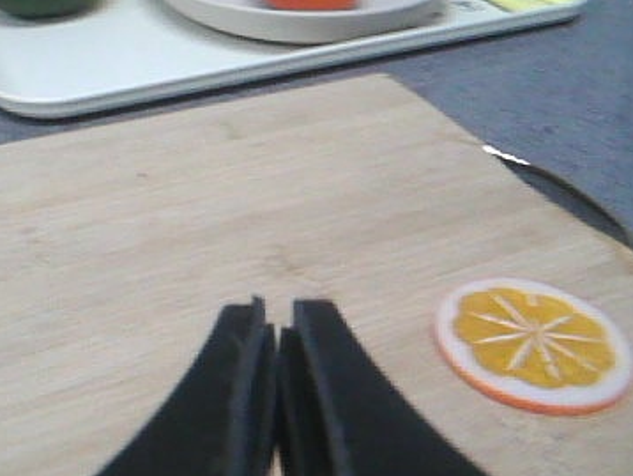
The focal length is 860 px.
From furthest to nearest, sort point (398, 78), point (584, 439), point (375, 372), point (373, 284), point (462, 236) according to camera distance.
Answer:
point (398, 78)
point (462, 236)
point (373, 284)
point (584, 439)
point (375, 372)

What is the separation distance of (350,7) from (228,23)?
0.339 ft

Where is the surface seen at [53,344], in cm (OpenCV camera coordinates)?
(-8.1, 3.3, 26.9)

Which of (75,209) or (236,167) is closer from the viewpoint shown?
(75,209)

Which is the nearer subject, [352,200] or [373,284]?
[373,284]

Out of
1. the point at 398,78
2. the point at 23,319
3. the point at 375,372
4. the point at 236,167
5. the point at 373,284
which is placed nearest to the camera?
the point at 375,372

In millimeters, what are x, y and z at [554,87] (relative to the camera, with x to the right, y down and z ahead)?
(129, -82, 471)

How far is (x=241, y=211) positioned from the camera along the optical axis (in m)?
0.332

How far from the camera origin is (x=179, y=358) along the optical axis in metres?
0.267

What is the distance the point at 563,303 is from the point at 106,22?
33.9 centimetres

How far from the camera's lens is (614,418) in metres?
0.257

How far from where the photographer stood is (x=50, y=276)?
0.294 metres

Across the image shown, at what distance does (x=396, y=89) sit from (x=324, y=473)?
351 mm

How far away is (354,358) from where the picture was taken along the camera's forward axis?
106mm

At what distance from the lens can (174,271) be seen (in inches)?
11.83

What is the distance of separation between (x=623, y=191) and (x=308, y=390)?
31.5 cm

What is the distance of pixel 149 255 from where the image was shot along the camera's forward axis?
30.7 centimetres

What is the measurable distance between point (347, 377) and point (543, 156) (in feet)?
1.083

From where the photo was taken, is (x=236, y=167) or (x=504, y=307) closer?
(x=504, y=307)

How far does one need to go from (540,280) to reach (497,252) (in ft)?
0.063

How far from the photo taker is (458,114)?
44.2cm

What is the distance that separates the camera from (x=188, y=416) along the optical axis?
3.53 inches

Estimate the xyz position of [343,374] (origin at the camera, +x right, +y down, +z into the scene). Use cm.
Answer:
(0.3, 1.5, 10.1)
